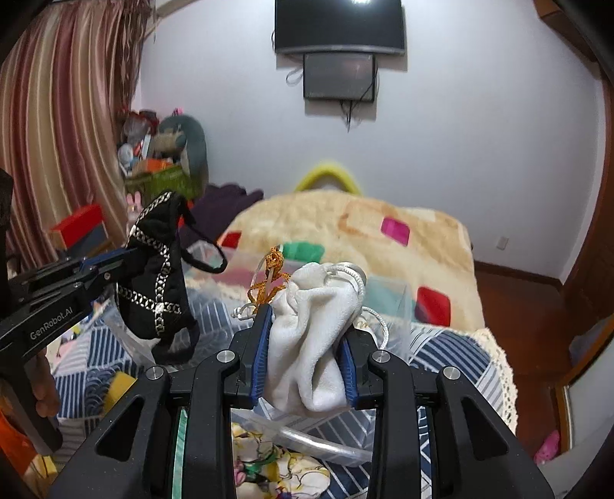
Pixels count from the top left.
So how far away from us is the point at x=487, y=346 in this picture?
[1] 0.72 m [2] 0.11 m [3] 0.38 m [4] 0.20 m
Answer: 4
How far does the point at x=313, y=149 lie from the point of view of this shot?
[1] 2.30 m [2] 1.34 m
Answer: 2
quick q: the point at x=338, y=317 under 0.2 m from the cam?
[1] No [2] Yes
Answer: 2
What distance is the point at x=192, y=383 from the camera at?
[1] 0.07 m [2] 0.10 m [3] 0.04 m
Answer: 1
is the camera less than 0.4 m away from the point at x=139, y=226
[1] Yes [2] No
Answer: 1
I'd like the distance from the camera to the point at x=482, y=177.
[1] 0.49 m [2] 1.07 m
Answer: 2
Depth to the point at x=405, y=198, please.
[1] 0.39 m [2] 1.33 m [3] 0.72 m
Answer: 2
